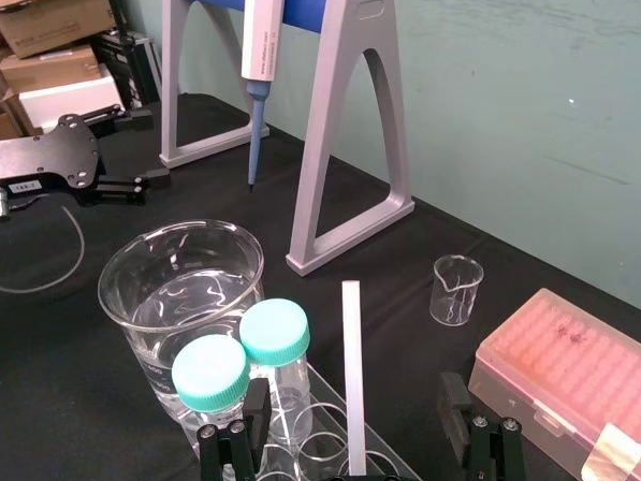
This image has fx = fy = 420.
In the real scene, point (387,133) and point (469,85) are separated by 34.6cm, point to point.
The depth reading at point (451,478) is 26.4cm.
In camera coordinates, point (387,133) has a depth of 41.2cm.
